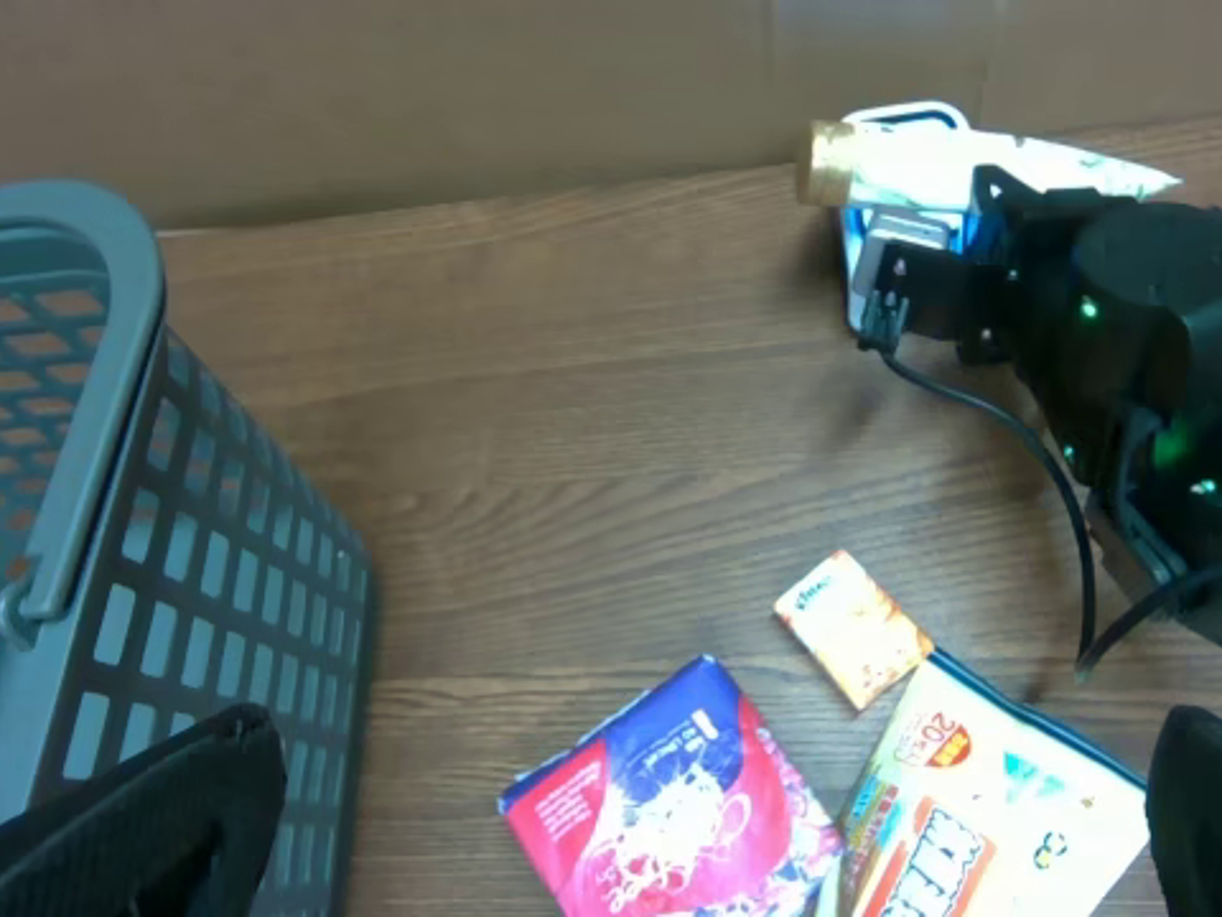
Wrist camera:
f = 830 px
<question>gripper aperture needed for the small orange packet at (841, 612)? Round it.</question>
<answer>Roughly 0.07 meters.</answer>
